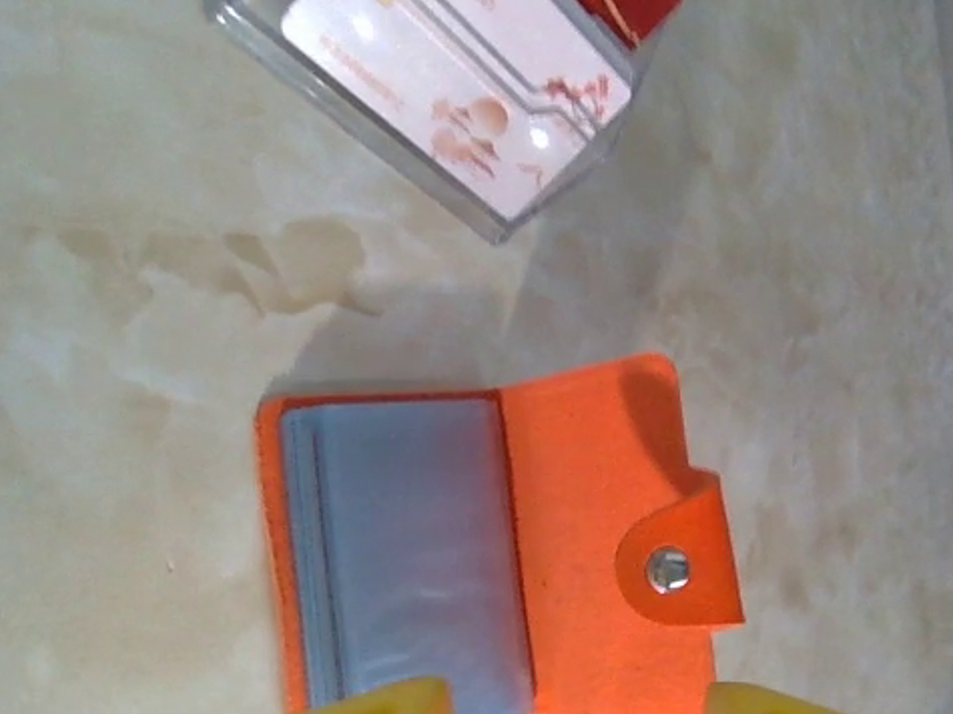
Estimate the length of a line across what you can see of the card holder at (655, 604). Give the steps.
Actual size ≈ 11.1 cm
Edge pixels: (276, 595), (728, 542)
Size in the image = √((728 - 276)² + (595 - 542)²) = 455 px
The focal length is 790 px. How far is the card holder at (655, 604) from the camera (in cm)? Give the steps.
Distance = focal length × actual size / size in the image = 790 × 11.1 / 455 = 19.3 cm
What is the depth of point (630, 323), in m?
0.311
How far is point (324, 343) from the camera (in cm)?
21.2
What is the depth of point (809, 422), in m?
0.416
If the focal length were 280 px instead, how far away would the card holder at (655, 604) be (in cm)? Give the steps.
Distance = focal length × actual size / size in the image = 280 × 11.1 / 455 = 6.8 cm
